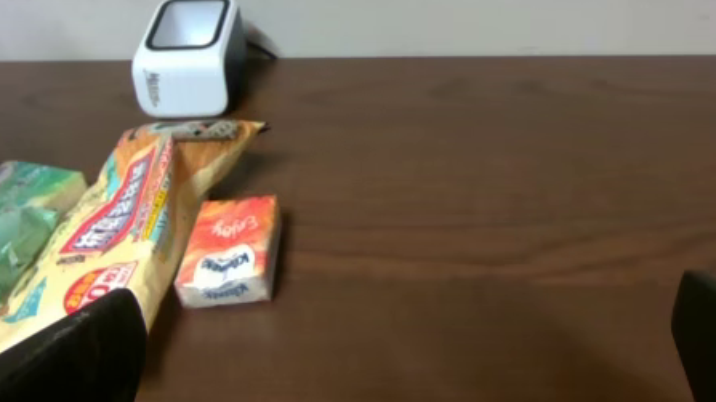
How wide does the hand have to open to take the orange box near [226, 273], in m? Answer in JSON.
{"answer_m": 0.053}
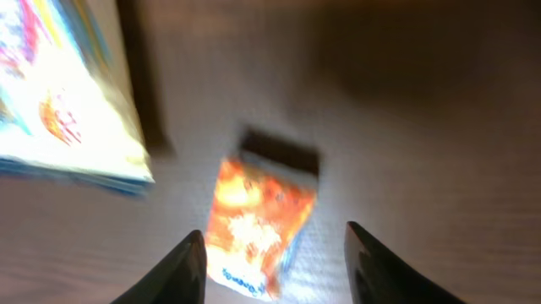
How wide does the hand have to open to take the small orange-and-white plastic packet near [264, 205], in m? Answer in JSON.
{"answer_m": 0.046}
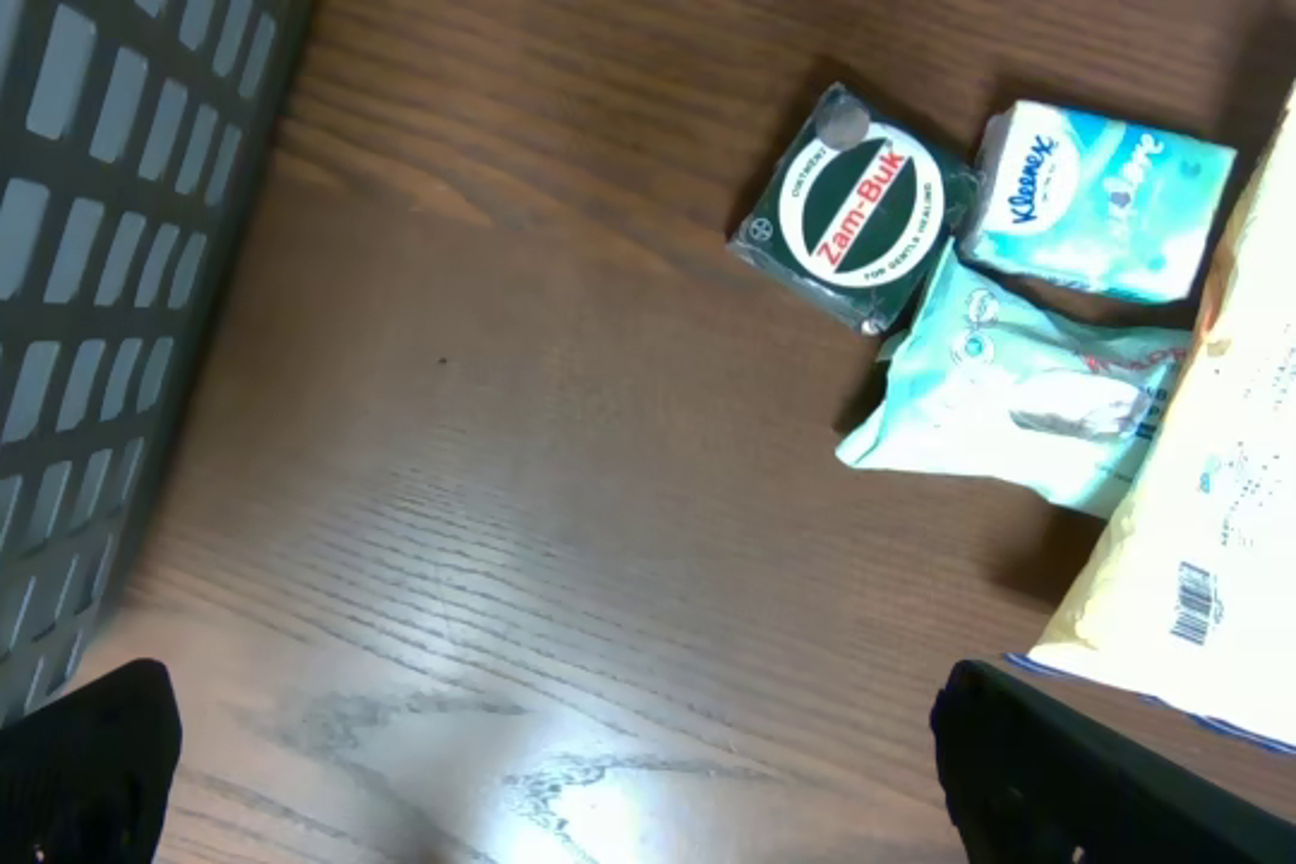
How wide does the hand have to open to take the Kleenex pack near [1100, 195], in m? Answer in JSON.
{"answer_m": 0.074}
